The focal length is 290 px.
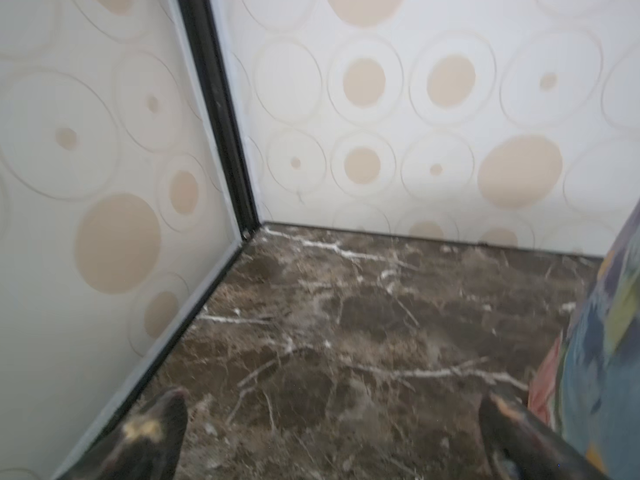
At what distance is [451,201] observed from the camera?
45.2 cm

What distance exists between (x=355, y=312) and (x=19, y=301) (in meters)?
0.31

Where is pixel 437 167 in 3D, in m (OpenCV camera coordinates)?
(0.177, -0.101, 0.431)

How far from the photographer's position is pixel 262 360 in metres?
0.32

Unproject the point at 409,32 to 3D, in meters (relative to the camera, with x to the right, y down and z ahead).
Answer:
(0.110, -0.237, 0.351)

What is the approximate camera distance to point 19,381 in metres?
0.26

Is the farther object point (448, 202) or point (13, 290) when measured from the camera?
point (448, 202)

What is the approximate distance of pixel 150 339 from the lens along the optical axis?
0.39 metres

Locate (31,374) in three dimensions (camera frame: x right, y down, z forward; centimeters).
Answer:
(-25.0, 10.9, 26.5)

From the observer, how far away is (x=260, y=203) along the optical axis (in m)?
0.55

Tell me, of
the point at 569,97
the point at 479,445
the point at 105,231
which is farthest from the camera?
the point at 569,97

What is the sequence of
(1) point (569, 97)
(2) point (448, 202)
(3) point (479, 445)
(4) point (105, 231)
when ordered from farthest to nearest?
(2) point (448, 202) > (1) point (569, 97) > (4) point (105, 231) > (3) point (479, 445)

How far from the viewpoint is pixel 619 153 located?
0.36 metres

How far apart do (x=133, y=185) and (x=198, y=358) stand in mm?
197

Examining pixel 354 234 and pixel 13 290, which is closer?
pixel 13 290

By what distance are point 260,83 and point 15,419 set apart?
43.2 centimetres

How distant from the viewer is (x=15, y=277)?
248mm

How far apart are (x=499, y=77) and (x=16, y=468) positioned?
0.61 metres

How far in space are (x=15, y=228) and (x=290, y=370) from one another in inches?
10.33

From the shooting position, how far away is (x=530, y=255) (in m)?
0.41

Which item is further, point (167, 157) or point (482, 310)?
point (167, 157)

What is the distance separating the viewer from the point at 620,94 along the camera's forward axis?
327 mm

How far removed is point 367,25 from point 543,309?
0.39m
